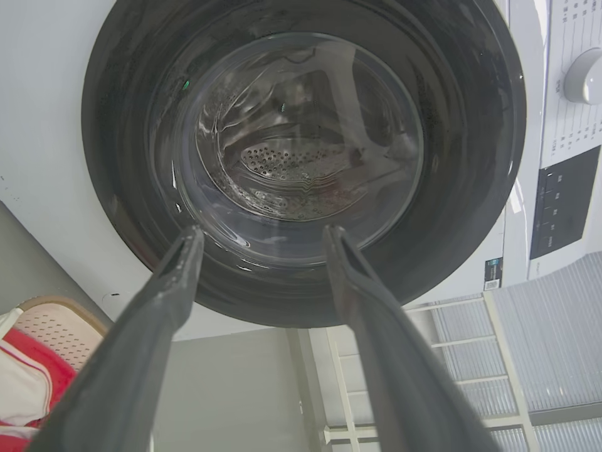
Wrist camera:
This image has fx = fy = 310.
Question: Who's closer to the camera, point (384, 49) or point (390, 199)?
A. point (390, 199)
B. point (384, 49)
Answer: B. point (384, 49)

Question: Tell me the distance between point (384, 49) and point (390, 199).
A. 9.6 cm
B. 18.7 cm
Answer: B. 18.7 cm

Question: Next: point (468, 289) or point (261, 117), which is closer to the camera?
A. point (468, 289)
B. point (261, 117)
Answer: B. point (261, 117)

Question: Depth of point (2, 63) from the viewer?
A. 32.9 cm
B. 54.6 cm
Answer: A. 32.9 cm

Question: Of the two, point (87, 329) and point (132, 39), which is closest to the camera?
A. point (132, 39)
B. point (87, 329)
Answer: A. point (132, 39)

